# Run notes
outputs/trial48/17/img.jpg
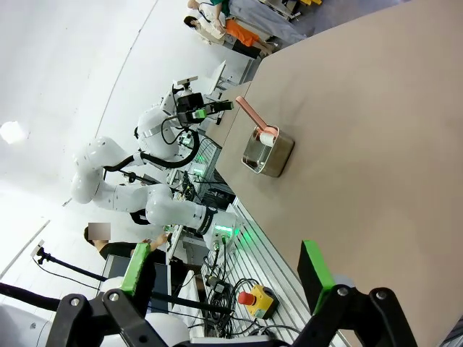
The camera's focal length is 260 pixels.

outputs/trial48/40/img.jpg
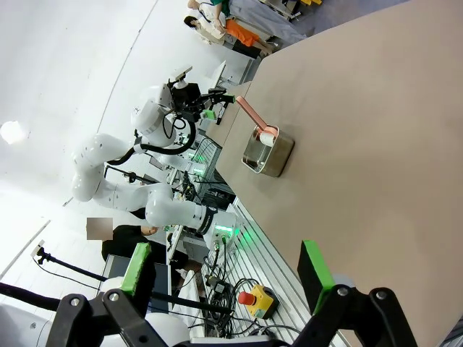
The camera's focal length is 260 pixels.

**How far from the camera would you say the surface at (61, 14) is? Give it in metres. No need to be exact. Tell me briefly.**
Depth: 3.0 meters.

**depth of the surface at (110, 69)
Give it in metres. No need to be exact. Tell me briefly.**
The camera is 3.5 meters from the surface at (110, 69).

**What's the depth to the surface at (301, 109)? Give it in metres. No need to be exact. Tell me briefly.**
I'd estimate 0.7 meters.

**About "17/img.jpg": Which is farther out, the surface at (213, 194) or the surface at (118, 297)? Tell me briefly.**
The surface at (213, 194) is farther.

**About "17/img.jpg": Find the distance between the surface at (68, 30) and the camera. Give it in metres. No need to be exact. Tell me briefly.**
Estimated at 3.1 meters.

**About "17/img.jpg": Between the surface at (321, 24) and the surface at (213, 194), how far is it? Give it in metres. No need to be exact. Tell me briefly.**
Just about 2.2 meters.

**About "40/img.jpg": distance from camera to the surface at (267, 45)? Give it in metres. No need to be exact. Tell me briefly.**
Close to 3.7 meters.

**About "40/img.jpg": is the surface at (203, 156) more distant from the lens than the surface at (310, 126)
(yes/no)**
yes

